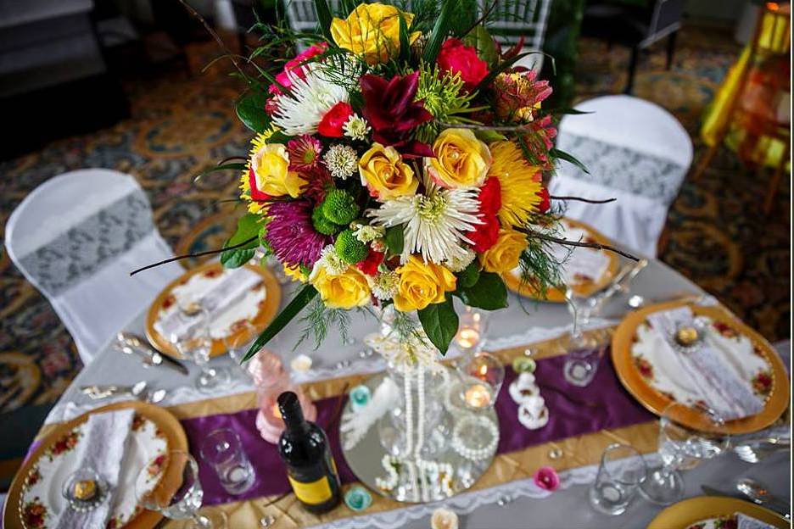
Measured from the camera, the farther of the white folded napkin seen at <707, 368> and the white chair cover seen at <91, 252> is the white chair cover.
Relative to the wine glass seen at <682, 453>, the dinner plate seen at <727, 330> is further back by 21 cm.
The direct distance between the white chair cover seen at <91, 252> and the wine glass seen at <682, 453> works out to 146 cm.
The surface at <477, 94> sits 91 cm from the camera.
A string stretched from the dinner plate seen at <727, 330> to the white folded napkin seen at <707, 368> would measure 11 cm.
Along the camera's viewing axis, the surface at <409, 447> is 127 cm out.
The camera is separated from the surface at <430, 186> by 90 cm.
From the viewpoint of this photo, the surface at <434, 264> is 92 cm away.
